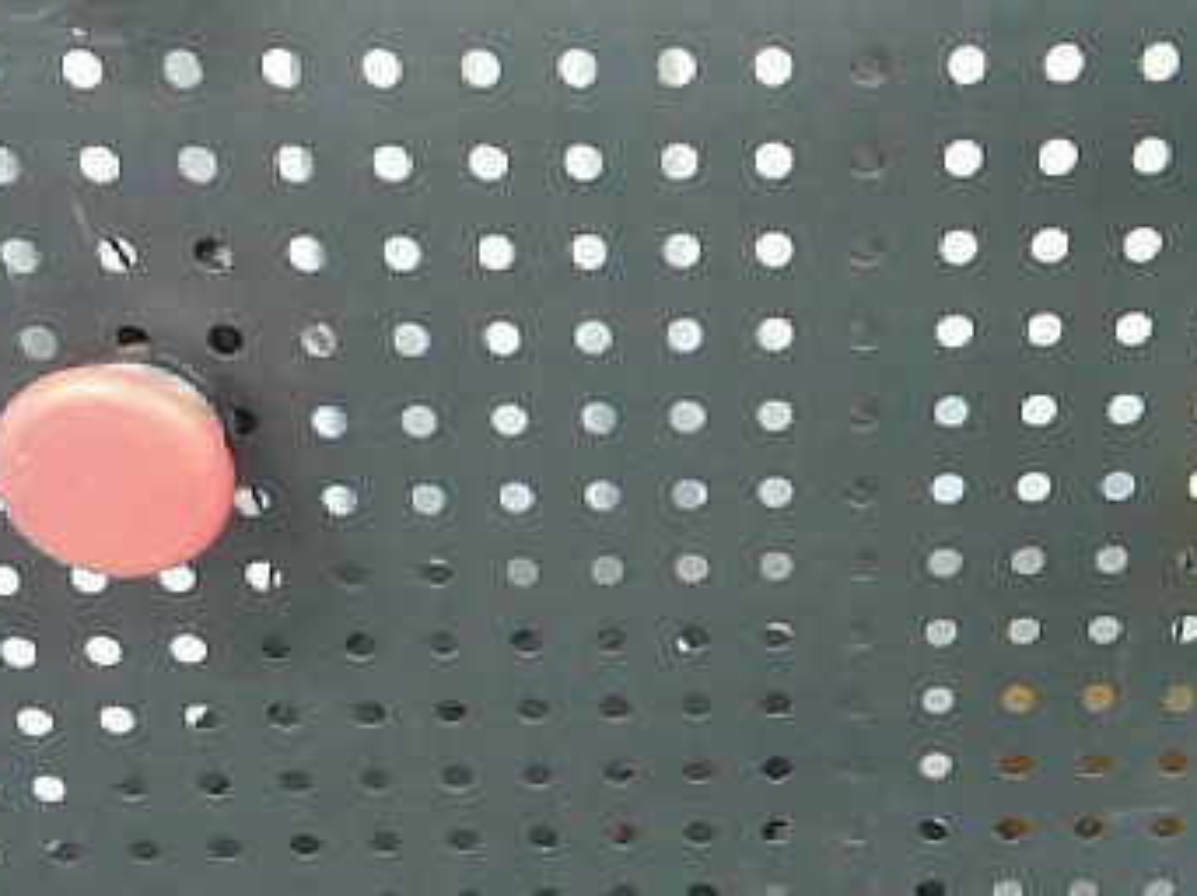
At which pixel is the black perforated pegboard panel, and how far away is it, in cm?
(463, 516), 31.5 cm
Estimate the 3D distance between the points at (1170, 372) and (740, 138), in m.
0.087
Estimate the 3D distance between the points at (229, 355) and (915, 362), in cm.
12.0
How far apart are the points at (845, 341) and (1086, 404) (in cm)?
4.5
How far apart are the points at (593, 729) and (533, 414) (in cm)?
6.9
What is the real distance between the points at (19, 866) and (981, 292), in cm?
22.5
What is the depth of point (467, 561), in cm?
31.9
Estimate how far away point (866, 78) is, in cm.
28.2
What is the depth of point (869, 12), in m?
0.277
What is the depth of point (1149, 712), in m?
0.339
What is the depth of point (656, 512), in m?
0.317
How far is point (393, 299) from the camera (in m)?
0.295
